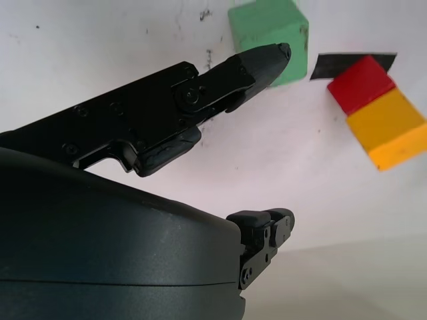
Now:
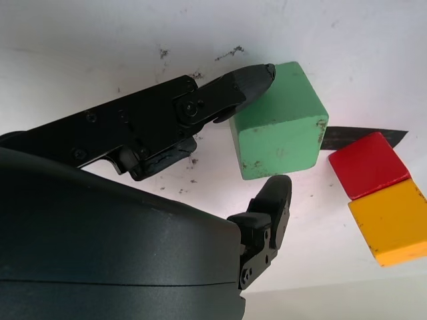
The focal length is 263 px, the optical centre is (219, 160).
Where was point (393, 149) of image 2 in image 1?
[387, 72]
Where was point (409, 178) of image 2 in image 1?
[394, 87]
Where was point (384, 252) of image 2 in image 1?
[376, 148]
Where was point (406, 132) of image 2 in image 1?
[395, 55]
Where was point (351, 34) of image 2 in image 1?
out of view
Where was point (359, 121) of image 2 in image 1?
[349, 47]
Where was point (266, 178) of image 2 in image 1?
[275, 113]
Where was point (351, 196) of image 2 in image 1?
[347, 111]
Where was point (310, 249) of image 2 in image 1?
[327, 195]
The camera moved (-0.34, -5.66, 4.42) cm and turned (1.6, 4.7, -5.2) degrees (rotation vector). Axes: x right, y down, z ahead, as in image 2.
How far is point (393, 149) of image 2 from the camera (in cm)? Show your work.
In image 1: (387, 72)
Lens distortion: small
With the camera's turn undone = (387, 72) rotated by (-1.6, -4.7, 5.2) degrees = (363, 98)
Parallax in y = 98 − 149 = -51 px
Pixels from centre = 98 − 160 = -62 px
Depth = (focal length × move down − pixels from centre × move ahead) / parallax = (263 × (-5.66) − (-62) × 4.42) / (-51) = (-1488.58 − (-274.04)) / (-51) = -1214.54 / (-51) = 23.8 cm
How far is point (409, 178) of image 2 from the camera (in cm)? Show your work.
In image 1: (394, 87)
Lens distortion: small
With the camera's turn undone = (394, 87) rotated by (-1.6, -4.7, 5.2) degrees = (369, 113)
Parallax in y = 113 − 178 = -65 px
Pixels from centre = 113 − 160 = -47 px
Depth = (focal length × move down − pixels from centre × move ahead) / parallax = (263 × (-5.66) − (-47) × 4.42) / (-65) = (-1488.58 − (-207.74)) / (-65) = -1280.84 / (-65) = 19.7 cm
